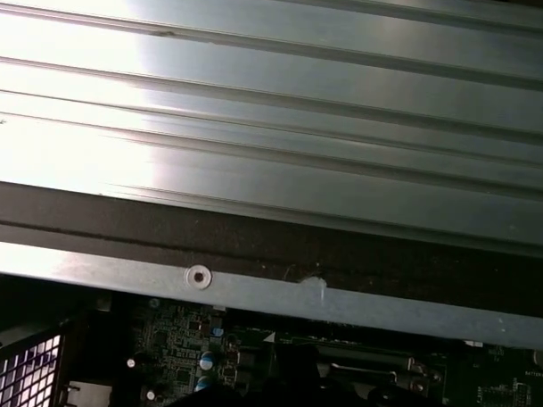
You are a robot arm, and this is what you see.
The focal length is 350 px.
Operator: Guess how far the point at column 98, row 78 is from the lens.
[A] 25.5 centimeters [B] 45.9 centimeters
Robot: [A] 25.5 centimeters
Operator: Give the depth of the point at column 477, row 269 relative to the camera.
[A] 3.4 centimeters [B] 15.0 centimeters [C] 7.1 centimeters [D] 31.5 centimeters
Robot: [C] 7.1 centimeters
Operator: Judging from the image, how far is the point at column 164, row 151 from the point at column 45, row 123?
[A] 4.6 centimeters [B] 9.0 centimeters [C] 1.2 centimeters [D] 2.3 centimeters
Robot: [B] 9.0 centimeters
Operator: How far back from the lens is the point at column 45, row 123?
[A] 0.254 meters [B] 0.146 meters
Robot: [A] 0.254 meters
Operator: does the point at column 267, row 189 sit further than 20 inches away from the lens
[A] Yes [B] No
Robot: [B] No
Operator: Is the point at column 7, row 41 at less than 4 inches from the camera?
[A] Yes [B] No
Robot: [B] No
